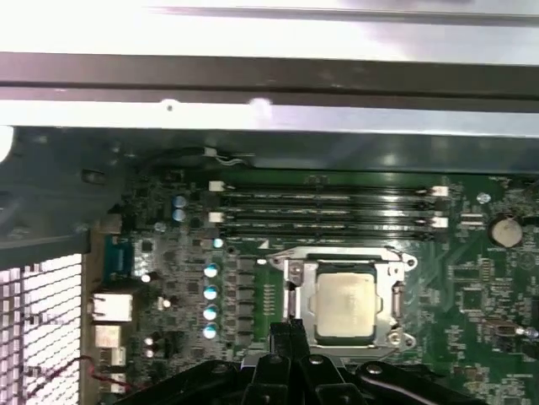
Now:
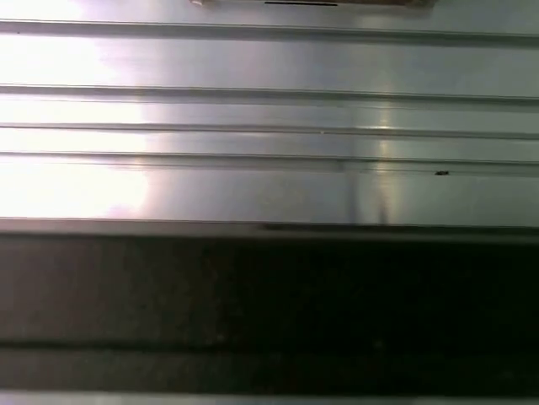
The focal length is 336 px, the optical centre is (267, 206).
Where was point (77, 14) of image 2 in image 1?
[200, 0]
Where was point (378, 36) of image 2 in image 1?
[432, 18]
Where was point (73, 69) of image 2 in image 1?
[197, 43]
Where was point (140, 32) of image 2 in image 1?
[248, 14]
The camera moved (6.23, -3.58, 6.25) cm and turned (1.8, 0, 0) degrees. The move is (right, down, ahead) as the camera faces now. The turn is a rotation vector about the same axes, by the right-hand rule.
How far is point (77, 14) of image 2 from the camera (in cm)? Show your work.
Match in image 1: (200, 0)
Lens distortion: small
Corrected for the turn = (200, 0) rotated by (-1.8, 0, 0) degrees = (201, 14)
Parallax in x = 201 − 77 = 124 px
Pixels from centre = 201 − 267 = -66 px
Depth = (focal length × move right − pixels from centre × move ahead) / parallax = (336 × 6.23 − (-66) × 6.25) / 124 = (2093.28 − (-412.5)) / 124 = 2505.78 / 124 = 20.2 cm
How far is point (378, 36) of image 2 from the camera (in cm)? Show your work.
Match in image 1: (432, 18)
Lens distortion: small
Corrected for the turn = (432, 18) rotated by (-1.8, 0, 0) degrees = (429, 32)
Parallax in x = 429 − 378 = 51 px
Pixels from centre = 429 − 267 = 162 px
Depth = (focal length × move right − pixels from centre × move ahead) / parallax = (336 × 6.23 − 162 × 6.25) / 51 = (2093.28 − 1012.5) / 51 = 1080.78 / 51 = 21.2 cm
